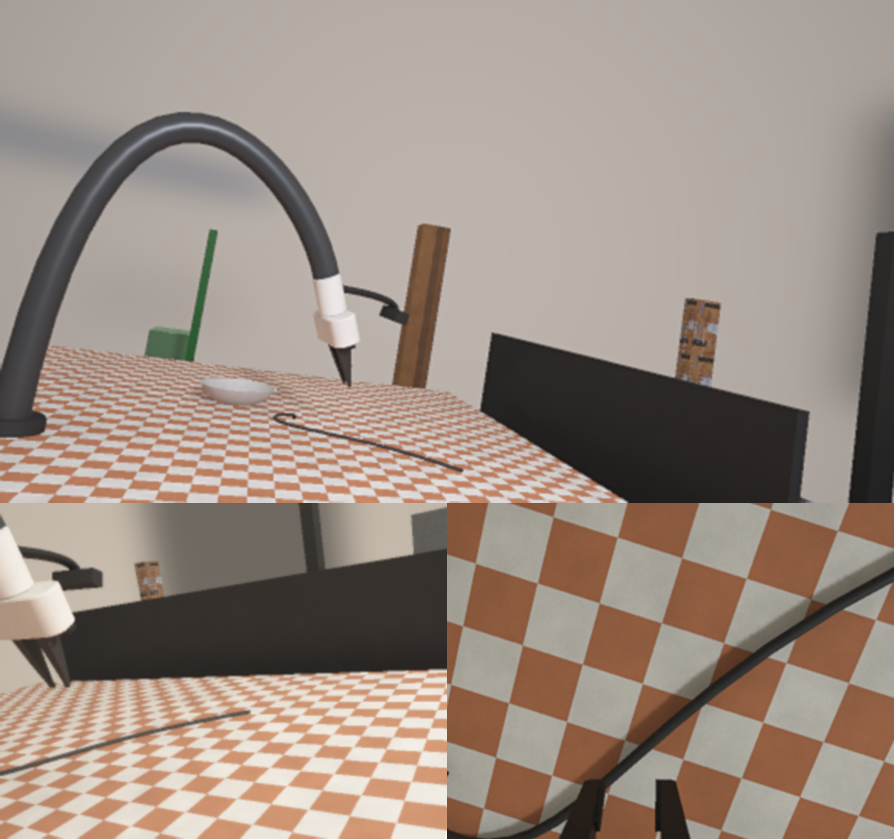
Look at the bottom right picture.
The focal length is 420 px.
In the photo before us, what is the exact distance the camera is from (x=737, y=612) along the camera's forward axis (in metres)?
0.21

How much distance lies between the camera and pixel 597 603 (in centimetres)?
21.5

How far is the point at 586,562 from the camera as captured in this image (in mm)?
212

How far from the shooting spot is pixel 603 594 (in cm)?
21.4

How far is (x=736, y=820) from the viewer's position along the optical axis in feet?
0.77

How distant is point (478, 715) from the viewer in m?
0.23

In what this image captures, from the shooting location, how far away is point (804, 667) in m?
0.22
